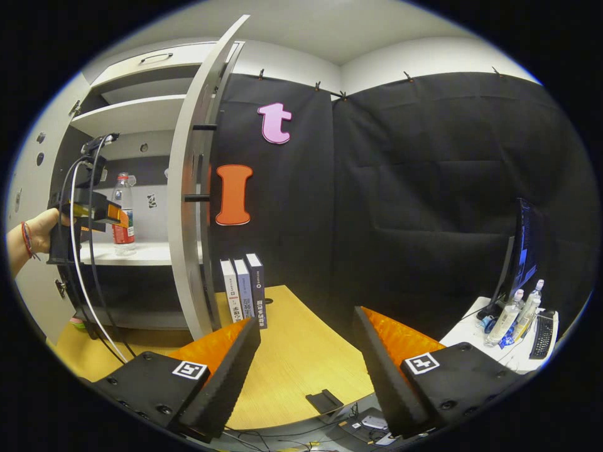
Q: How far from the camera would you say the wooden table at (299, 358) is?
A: 0.531m.
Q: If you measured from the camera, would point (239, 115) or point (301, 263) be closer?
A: Point (239, 115) is closest.
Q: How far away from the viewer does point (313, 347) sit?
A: 0.595m or so.
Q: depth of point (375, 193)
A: It's 1.025m away.
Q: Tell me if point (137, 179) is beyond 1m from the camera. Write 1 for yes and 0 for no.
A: 0
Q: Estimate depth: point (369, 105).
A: Somewhere near 0.986m.
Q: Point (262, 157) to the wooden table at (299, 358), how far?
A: Roughly 1.073m.
